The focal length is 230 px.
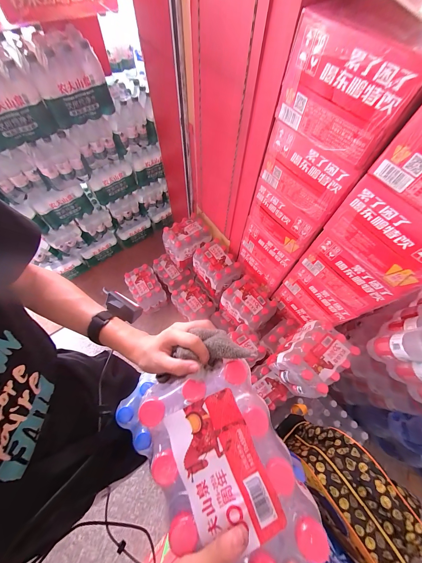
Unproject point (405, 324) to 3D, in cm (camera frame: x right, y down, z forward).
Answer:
(64.5, 14.1, 74.7)

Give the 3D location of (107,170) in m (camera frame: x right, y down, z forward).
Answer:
(-0.541, -0.581, 1.175)

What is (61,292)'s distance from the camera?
0.392 metres

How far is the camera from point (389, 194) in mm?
475

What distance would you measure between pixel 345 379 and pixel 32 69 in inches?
70.38

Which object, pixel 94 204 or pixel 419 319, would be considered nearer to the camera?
pixel 419 319

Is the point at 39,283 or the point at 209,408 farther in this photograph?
the point at 39,283

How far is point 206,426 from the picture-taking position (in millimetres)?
278

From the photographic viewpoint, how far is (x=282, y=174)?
2.179 feet

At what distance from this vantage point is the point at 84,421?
16.44 inches

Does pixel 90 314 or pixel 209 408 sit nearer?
pixel 209 408

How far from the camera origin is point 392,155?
435 millimetres

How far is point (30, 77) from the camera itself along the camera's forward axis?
0.766 metres

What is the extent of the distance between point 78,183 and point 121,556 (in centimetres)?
180.9

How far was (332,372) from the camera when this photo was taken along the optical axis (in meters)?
0.756

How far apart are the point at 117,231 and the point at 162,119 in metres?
0.731

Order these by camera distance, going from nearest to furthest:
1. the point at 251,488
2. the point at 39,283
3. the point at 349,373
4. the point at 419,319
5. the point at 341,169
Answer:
the point at 251,488
the point at 39,283
the point at 341,169
the point at 419,319
the point at 349,373

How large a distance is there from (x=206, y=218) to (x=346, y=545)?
1.286 metres

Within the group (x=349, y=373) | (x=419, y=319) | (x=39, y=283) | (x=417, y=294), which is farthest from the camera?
(x=349, y=373)

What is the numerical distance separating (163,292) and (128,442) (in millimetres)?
941

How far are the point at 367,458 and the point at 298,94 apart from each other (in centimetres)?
86.4

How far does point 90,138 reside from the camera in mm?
1025

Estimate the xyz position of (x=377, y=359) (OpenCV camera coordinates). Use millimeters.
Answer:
(602, 284, 814)
